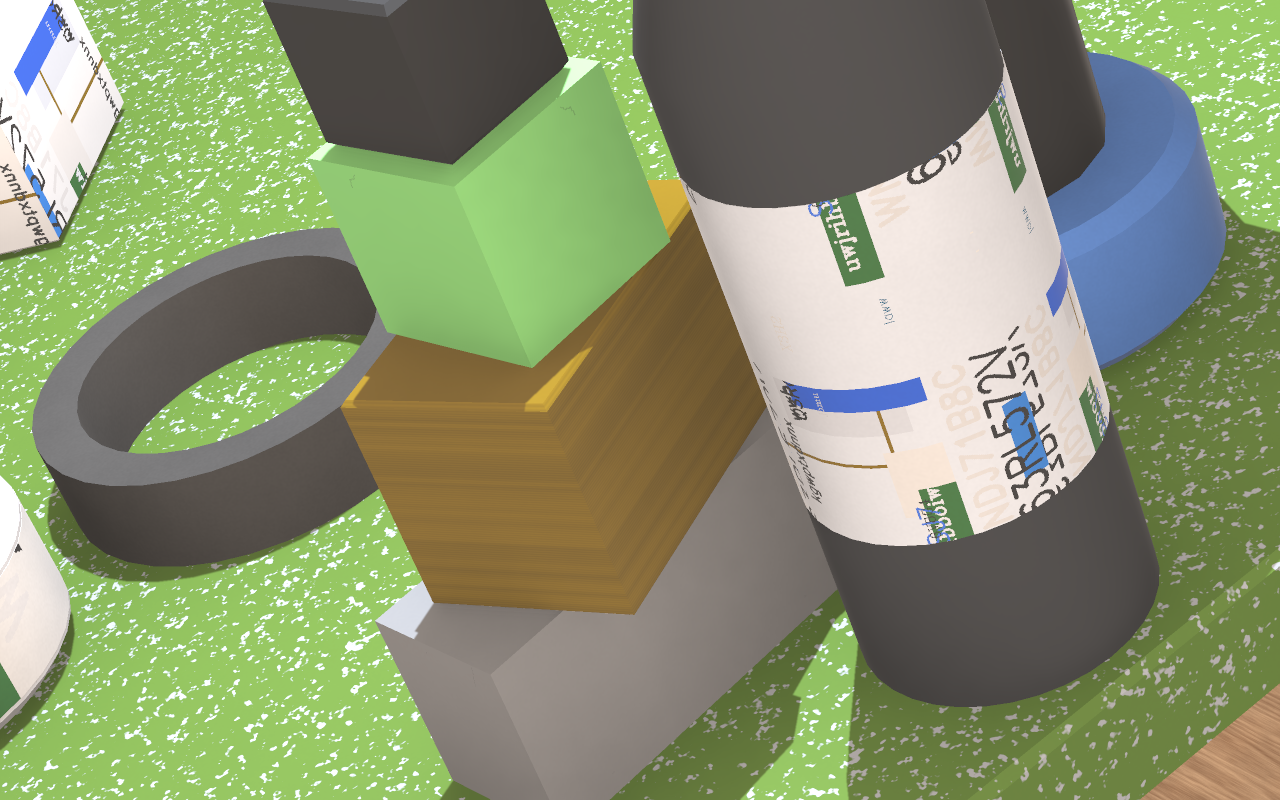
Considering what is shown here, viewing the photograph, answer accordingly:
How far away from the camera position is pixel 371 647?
0.670 metres

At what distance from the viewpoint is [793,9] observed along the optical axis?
512 millimetres

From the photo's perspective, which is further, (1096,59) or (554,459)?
(1096,59)

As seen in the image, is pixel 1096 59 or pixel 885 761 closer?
pixel 885 761

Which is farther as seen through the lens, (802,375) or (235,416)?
(235,416)

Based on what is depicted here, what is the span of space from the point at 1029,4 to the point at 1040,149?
0.032 meters

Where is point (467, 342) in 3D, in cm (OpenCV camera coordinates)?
(-3.1, -1.0, 57.1)

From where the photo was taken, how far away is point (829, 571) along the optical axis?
2.070 ft

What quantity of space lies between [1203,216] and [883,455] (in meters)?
0.140

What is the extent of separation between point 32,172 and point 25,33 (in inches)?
1.64

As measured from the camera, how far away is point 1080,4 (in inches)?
31.17

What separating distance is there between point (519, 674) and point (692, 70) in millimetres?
124

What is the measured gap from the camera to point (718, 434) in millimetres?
600

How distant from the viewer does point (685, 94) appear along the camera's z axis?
20.70 inches

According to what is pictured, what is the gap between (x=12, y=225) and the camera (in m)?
0.868

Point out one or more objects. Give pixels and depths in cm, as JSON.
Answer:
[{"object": "block", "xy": [566, 441], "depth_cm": 55.5}]

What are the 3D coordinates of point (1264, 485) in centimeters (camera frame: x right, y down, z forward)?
(12.2, 1.7, 61.6)

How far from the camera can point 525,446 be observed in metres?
0.558
